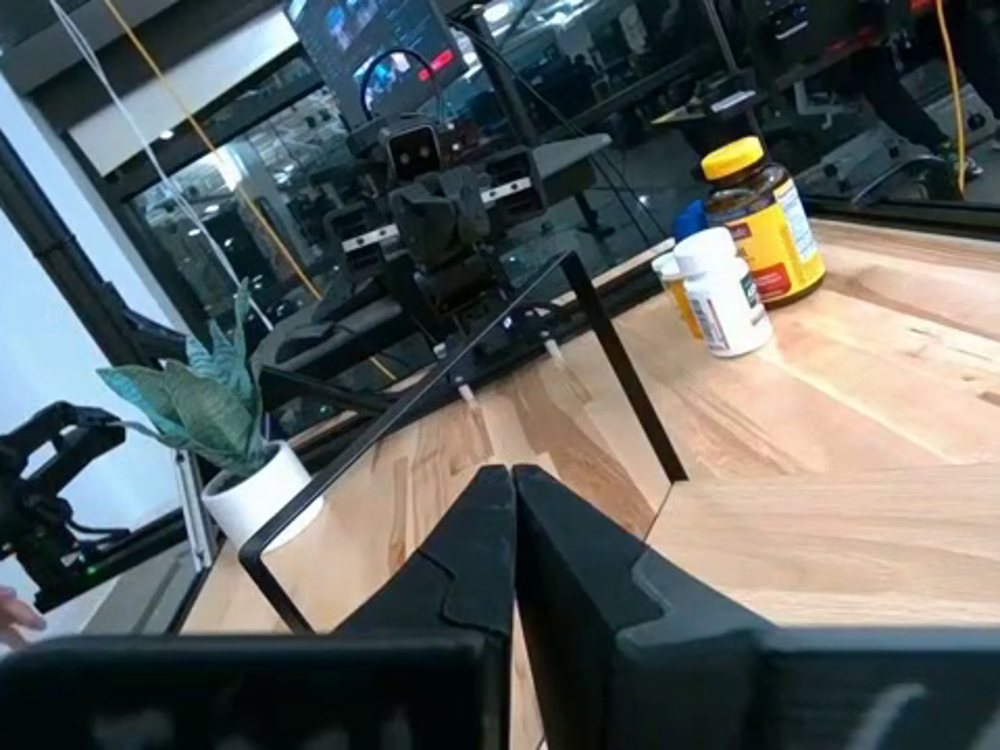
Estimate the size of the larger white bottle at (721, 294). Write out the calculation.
Real size ≈ 9.9 cm
Opposite edges: (698, 235), (745, 353)
Size in the image = √((745 − 698)² + (353 − 235)²) = 127 px
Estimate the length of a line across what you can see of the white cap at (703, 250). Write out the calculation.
Real size ≈ 4.2 cm
Opposite edges: (679, 263), (731, 237)
Size in the image = √((731 − 679)² + (263 − 237)²) = 58 px
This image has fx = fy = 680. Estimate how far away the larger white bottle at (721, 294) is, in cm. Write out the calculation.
Depth = focal length × real size ÷ size in the image = 680 × 9.9 ÷ 127 = 53.0 cm
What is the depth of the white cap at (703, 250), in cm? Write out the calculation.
Depth = focal length × real size ÷ size in the image = 680 × 4.2 ÷ 58 = 49.2 cm
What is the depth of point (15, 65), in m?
3.24
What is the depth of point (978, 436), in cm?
33.3
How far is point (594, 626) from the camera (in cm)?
6.2
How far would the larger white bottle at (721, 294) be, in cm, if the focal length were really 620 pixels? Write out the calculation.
Depth = focal length × real size ÷ size in the image = 620 × 9.9 ÷ 127 = 48.3 cm
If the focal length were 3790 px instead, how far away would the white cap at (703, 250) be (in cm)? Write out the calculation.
Depth = focal length × real size ÷ size in the image = 3790 × 4.2 ÷ 58 = 274.4 cm
